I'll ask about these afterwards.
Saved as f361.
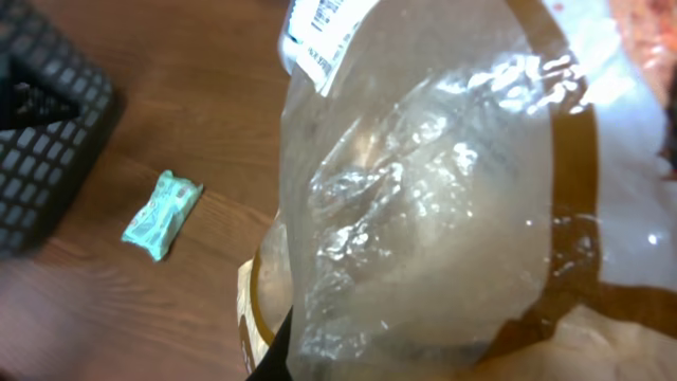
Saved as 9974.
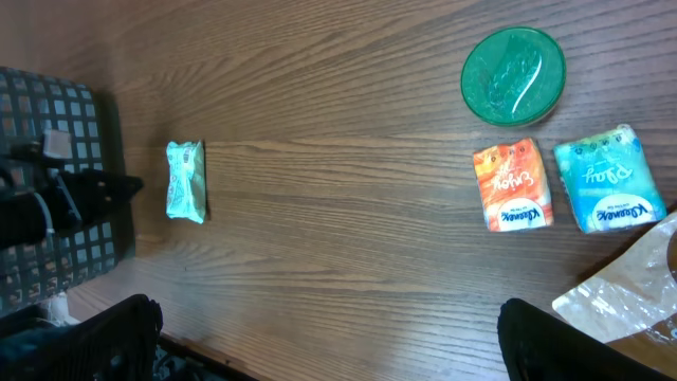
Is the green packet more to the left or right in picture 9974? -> Left
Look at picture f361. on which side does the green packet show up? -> Left
